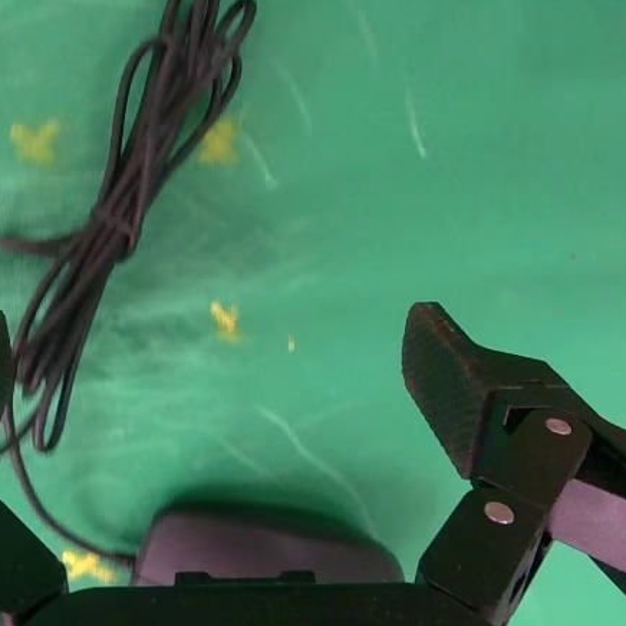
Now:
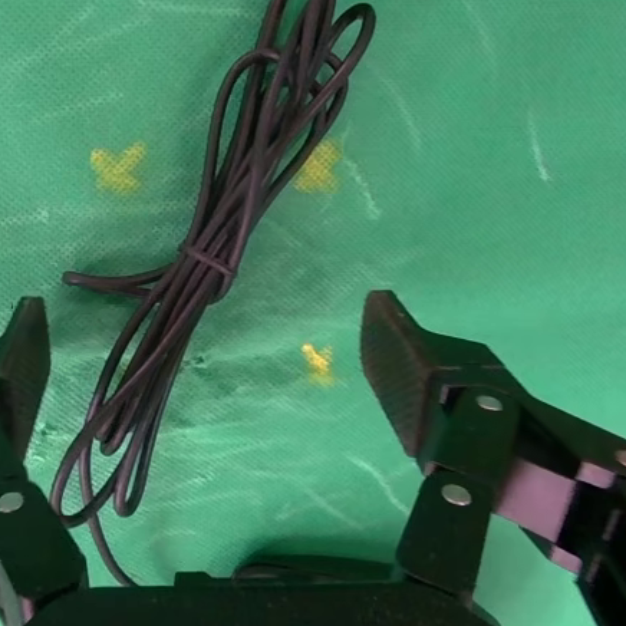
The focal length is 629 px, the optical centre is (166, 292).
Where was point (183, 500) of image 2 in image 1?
[104, 449]
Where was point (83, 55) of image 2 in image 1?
[0, 39]
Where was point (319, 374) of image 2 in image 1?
[227, 331]
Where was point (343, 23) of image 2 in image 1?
[232, 13]
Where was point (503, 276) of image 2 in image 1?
[390, 242]
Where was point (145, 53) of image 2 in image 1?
[57, 39]
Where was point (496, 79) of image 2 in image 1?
[375, 66]
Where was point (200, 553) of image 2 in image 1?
[122, 501]
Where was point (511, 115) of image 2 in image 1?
[390, 98]
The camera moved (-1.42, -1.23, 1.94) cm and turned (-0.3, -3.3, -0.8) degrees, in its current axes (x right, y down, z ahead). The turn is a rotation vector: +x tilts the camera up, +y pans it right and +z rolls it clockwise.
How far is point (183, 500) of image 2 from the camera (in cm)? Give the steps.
Match in image 1: (104, 449)
Lens distortion: small
Without the rotation = (104, 449) rotated by (0.3, 3.3, 0.8) degrees = (138, 444)
Shift in y = 444 − 500 = -56 px
Pixels from centre = 444 − 292 = 152 px
Depth = (focal length × move down − pixels from centre × move ahead) ÷ shift = (629 × (-1.23) − 152 × 1.94) ÷ (-56) = (-773.67 − 294.88) ÷ (-56) = -1068.55 ÷ (-56) = 19.1 cm
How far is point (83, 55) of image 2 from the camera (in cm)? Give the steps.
Match in image 1: (0, 39)
Lens distortion: small
Without the rotation = (0, 39) rotated by (0.3, 3.3, 0.8) degrees = (41, 37)
Shift in x = 41 − 83 = -42 px
Pixels from centre = 41 − 166 = -125 px
Depth = (focal length × move right − pixels from centre × move ahead) ÷ shift = (629 × (-1.42) − (-125) × 1.94) ÷ (-42) = (-893.18 − (-242.5)) ÷ (-42) = -650.68 ÷ (-42) = 15.5 cm
